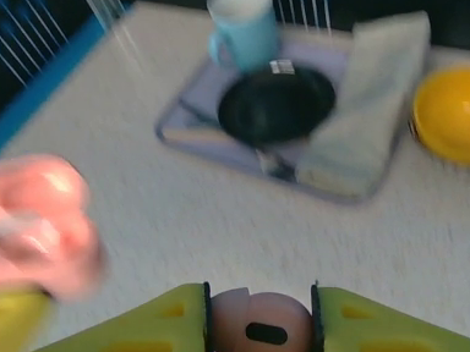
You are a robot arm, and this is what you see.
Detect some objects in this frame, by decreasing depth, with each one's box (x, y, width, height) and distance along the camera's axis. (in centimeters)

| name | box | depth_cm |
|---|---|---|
| purple tray | [155, 40, 207, 163] | 67.3 |
| black plate | [218, 65, 117, 83] | 61.8 |
| beige cloth napkin | [296, 12, 134, 186] | 52.8 |

